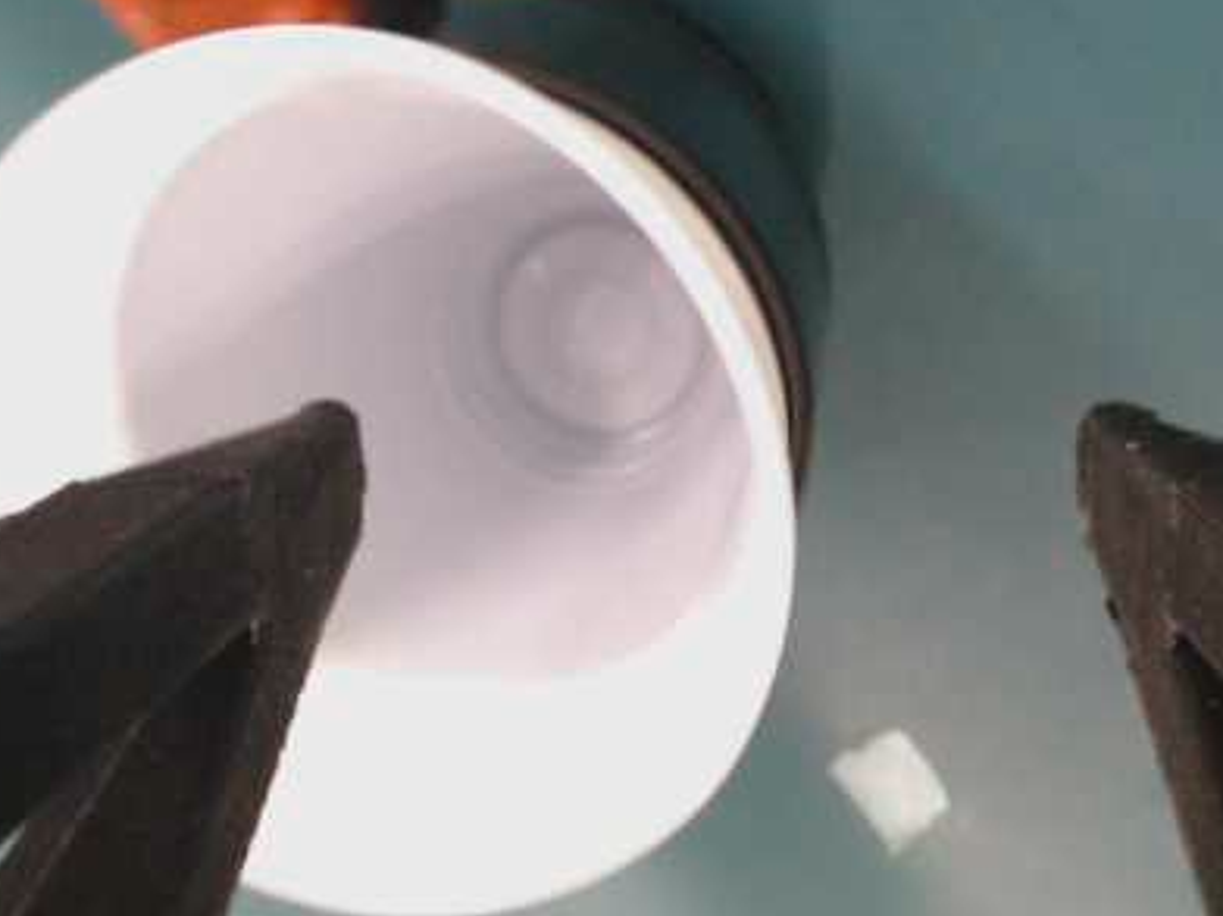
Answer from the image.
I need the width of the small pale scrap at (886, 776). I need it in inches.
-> 0.5 inches
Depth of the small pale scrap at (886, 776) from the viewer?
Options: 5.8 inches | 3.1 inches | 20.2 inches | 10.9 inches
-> 10.9 inches
